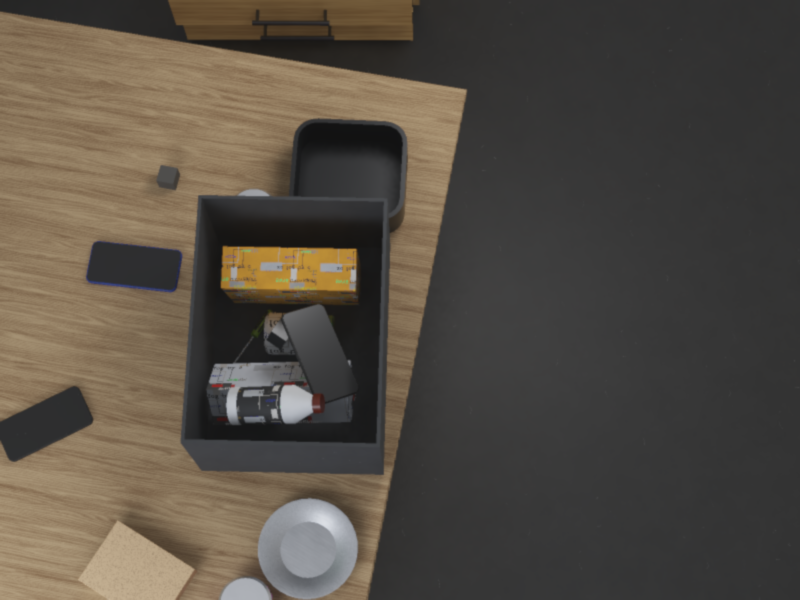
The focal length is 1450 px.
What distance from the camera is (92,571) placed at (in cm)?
231.1

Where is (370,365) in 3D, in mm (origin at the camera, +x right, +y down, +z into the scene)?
(-50, 110, 2434)

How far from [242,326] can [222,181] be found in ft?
0.886

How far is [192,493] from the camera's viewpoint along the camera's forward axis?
237.6 cm

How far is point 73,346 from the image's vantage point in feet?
8.054

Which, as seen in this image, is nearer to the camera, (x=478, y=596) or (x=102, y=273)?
(x=102, y=273)

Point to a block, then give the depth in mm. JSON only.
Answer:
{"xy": [278, 335], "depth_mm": 2338}

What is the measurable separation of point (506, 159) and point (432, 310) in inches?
15.18

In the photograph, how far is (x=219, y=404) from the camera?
90.83 inches

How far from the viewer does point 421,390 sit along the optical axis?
3.043 metres

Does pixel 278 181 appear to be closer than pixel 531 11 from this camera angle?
Yes

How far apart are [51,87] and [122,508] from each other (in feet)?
2.552

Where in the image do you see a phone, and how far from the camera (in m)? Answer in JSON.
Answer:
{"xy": [319, 353], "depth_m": 2.262}

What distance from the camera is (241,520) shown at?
7.746 ft

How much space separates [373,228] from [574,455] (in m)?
0.839

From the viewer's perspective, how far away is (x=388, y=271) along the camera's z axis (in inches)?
95.30

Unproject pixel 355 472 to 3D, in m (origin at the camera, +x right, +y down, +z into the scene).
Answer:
(-0.073, 0.281, 2.366)

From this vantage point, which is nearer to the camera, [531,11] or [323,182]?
[323,182]

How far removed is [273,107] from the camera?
258.4 centimetres
